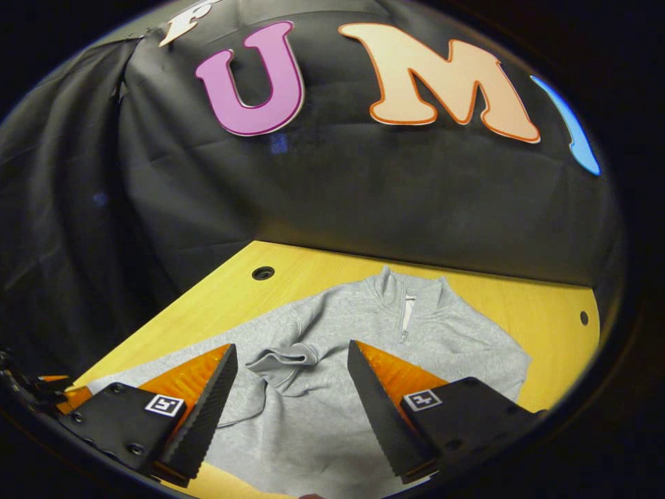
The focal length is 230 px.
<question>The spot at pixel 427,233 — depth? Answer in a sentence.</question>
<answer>It's 43.8 centimetres away.</answer>
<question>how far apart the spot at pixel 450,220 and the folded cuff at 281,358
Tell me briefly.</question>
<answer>approx 40.7 centimetres</answer>
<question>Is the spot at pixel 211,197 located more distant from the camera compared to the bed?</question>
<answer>I don't see any bed in this image.</answer>
